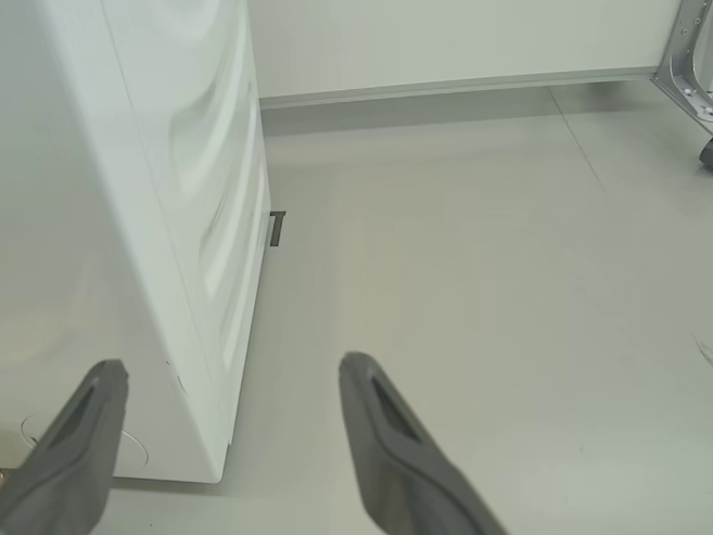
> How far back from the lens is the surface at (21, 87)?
Depth: 0.201 meters.
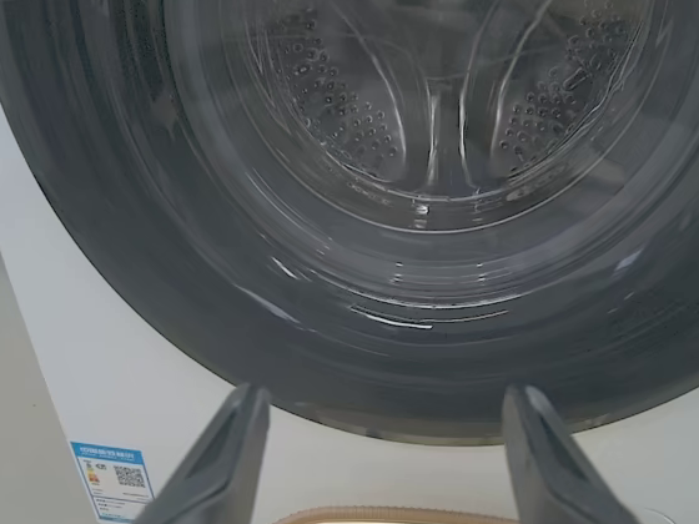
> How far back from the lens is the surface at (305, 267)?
Depth: 0.409 meters.
